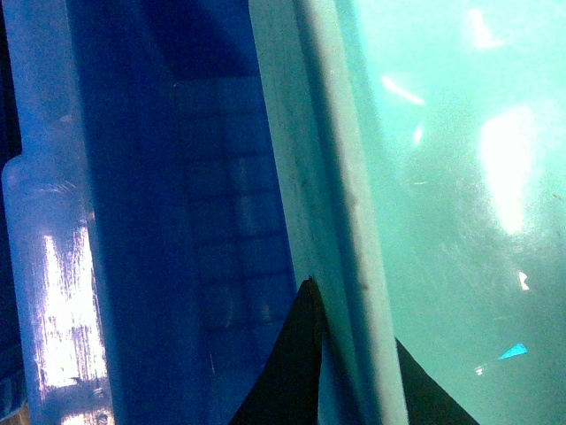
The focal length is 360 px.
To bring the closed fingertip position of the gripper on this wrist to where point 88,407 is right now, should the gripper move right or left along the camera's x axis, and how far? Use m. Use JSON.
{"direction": "left", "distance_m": 0.059}

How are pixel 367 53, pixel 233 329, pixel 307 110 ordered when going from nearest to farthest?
pixel 307 110 → pixel 367 53 → pixel 233 329

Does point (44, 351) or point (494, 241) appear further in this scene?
point (494, 241)

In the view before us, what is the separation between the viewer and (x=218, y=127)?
0.26 metres

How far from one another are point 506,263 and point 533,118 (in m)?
0.07

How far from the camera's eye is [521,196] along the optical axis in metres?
0.15

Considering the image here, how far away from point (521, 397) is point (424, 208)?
0.297ft

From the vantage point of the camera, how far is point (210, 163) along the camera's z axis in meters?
0.26

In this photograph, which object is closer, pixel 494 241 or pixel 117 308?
pixel 117 308

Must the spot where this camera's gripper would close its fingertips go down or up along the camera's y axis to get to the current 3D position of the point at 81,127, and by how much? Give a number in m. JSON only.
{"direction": "up", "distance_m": 0.047}

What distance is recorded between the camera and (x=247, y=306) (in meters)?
0.25

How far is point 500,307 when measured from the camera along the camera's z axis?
0.496 ft

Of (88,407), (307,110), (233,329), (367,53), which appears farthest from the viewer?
(233,329)

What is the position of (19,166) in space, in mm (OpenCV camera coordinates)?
(-70, -14, 93)

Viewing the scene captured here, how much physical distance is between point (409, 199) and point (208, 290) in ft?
0.51

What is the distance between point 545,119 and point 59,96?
0.19m

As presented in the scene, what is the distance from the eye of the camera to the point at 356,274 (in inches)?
2.39

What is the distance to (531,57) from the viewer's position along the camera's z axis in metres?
0.16

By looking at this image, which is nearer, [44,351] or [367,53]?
[44,351]

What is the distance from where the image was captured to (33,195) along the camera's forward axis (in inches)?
3.67

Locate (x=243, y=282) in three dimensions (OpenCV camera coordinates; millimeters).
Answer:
(-32, 44, 253)

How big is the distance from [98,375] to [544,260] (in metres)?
0.17

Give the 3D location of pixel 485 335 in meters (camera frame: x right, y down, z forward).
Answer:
(0.083, 0.049, 0.150)

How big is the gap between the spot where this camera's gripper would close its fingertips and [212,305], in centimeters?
16.2

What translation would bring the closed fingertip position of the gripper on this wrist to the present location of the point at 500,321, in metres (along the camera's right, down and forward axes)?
(0.081, 0.021, 0.051)

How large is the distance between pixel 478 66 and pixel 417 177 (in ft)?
0.18

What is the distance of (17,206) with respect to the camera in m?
0.09
